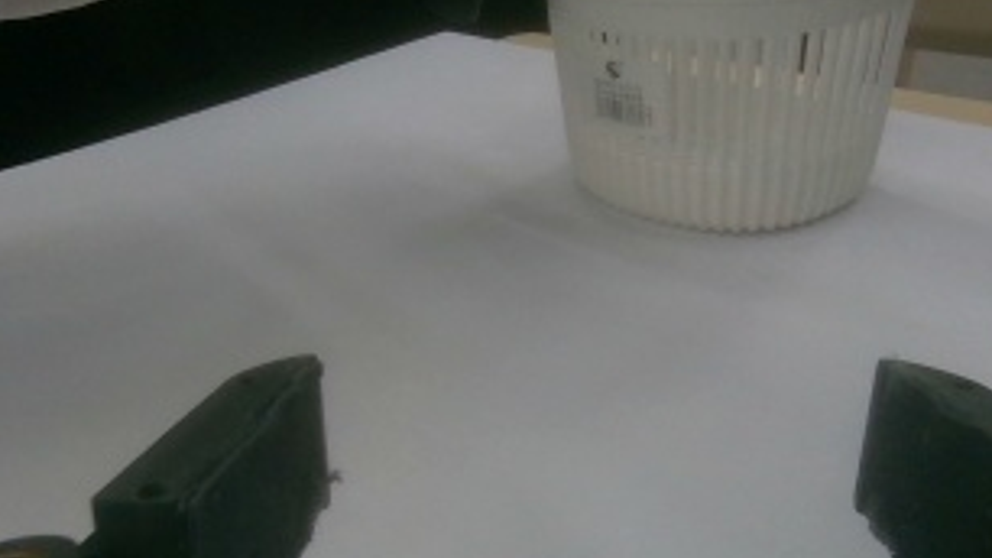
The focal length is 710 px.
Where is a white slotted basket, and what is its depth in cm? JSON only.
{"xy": [727, 66], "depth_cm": 26.7}
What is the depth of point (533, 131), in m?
0.441
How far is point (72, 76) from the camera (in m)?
0.529
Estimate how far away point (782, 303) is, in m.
0.266
